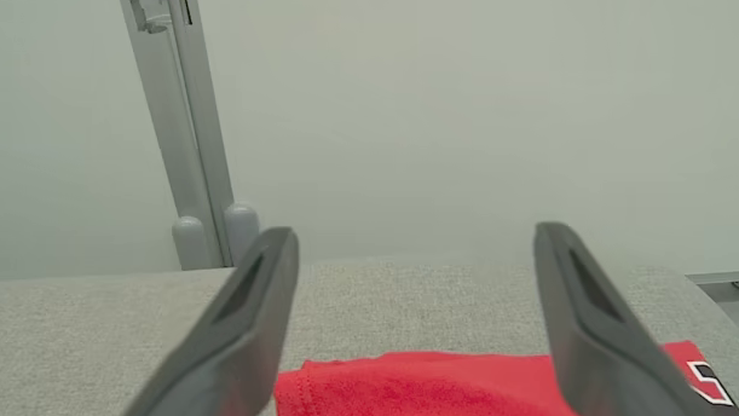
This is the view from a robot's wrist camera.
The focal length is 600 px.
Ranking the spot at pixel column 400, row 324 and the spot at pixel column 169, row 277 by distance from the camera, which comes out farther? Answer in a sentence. Checking the spot at pixel column 400, row 324 against the spot at pixel column 169, row 277, the farther from the camera turns out to be the spot at pixel column 169, row 277.
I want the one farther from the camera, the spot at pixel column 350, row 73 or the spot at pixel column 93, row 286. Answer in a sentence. Between the spot at pixel column 350, row 73 and the spot at pixel column 93, row 286, the object deeper in the scene is the spot at pixel column 350, row 73.
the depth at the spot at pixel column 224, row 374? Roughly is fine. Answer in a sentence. The photo places the spot at pixel column 224, row 374 at a depth of 8 centimeters.
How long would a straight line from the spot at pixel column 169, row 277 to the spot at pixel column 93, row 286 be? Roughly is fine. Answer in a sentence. From the spot at pixel column 169, row 277 to the spot at pixel column 93, row 286 it is 5 centimeters.
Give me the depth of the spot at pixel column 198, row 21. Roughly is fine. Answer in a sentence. The distance from the camera to the spot at pixel column 198, row 21 is 61 centimeters.
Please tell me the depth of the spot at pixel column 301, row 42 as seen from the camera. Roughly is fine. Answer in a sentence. The estimated depth of the spot at pixel column 301, row 42 from the camera is 62 centimeters.
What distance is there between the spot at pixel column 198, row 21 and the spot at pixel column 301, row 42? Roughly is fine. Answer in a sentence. Going straight from the spot at pixel column 198, row 21 to the spot at pixel column 301, row 42 covers 11 centimeters.
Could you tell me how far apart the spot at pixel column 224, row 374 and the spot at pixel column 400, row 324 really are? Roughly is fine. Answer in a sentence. The actual distance between the spot at pixel column 224, row 374 and the spot at pixel column 400, row 324 is close to 31 centimeters.
